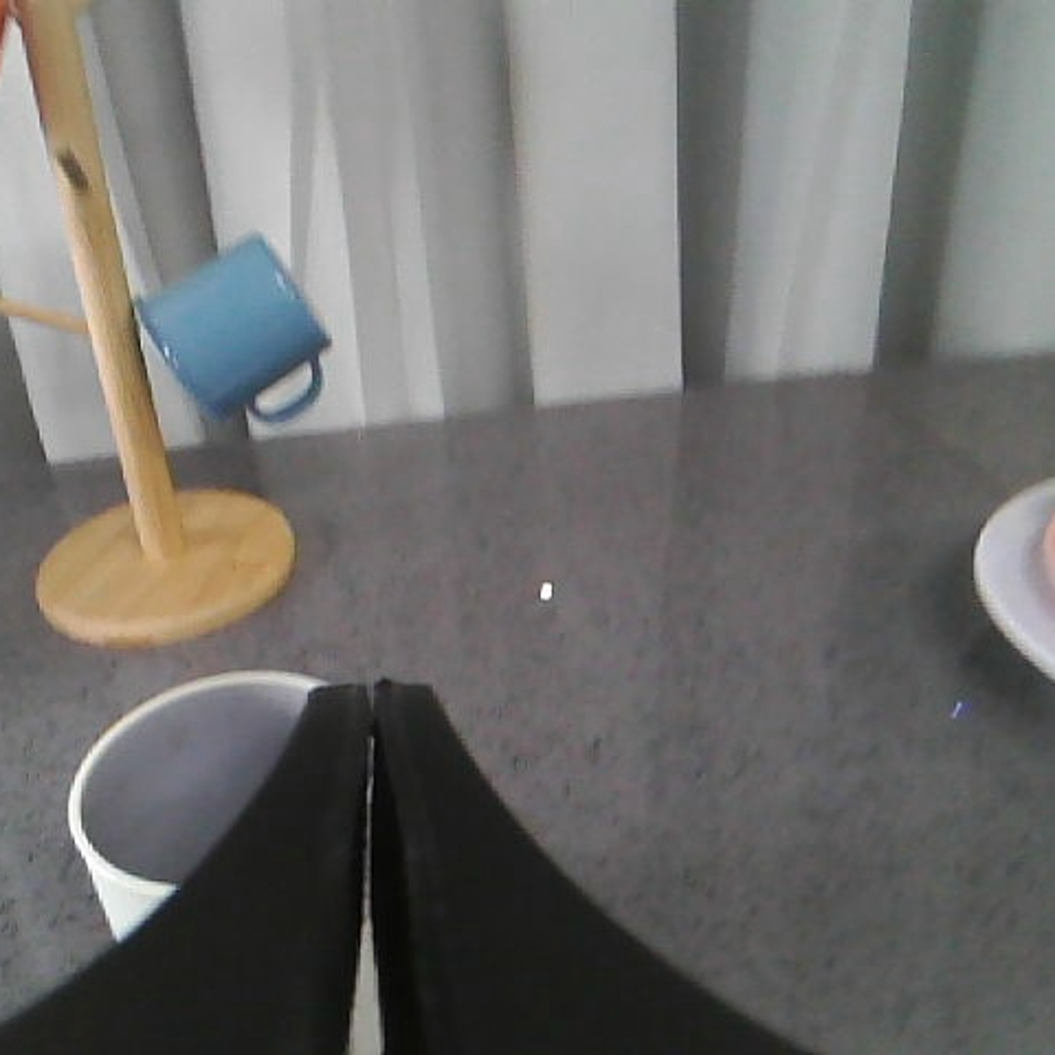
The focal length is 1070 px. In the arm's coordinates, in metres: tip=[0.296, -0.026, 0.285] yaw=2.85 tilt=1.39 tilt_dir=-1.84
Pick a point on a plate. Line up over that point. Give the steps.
Plate: pixel (1020, 598)
Where the gripper would land: below the picture
Offset right in the picture ≈ 0.220 m
Offset up in the picture ≈ 0.246 m
Picture right, in the arm's axes = (cos(yaw), sin(yaw)) = (cos(2.85), sin(2.85)) = (-0.958, 0.287)
Picture up, in the arm's axes = (-sin(yaw), cos(yaw)) = (-0.287, -0.958)
Move = offset right * picture right + offset up * picture up = 0.220 * (-0.958, 0.287) + 0.246 * (-0.287, -0.958) = (-0.281, -0.173) m
Target = tip + move = (0.296, -0.026) + (-0.281, -0.173) = (0.015, -0.199) m
Distance to move = sqrt((-0.281)^2 + (-0.173)^2) = 0.330 m
Lined up to begin with (within 0.02 m)? 0.330 >= 0.02, so no
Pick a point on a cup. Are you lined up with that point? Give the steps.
Cup: pixel (234, 328)
Where the gripper would land: below the picture
Offset right in the picture ≈ -0.070 m
Offset up in the picture ≈ 0.362 m
Picture right, in the arm's axes = (cos(yaw), sin(yaw)) = (cos(2.85), sin(2.85)) = (-0.958, 0.287)
Picture up, in the arm's axes = (-sin(yaw), cos(yaw)) = (-0.287, -0.958)
Move = offset right * picture right + offset up * picture up = -0.070 * (-0.958, 0.287) + 0.362 * (-0.287, -0.958) = (-0.037, -0.367) m
Target = tip + move = (0.296, -0.026) + (-0.037, -0.367) = (0.259, -0.393) m
Distance to move = sqrt((-0.037)^2 + (-0.367)^2) = 0.369 m
Lined up (within 0.02 m)? 0.369 >= 0.02, so no
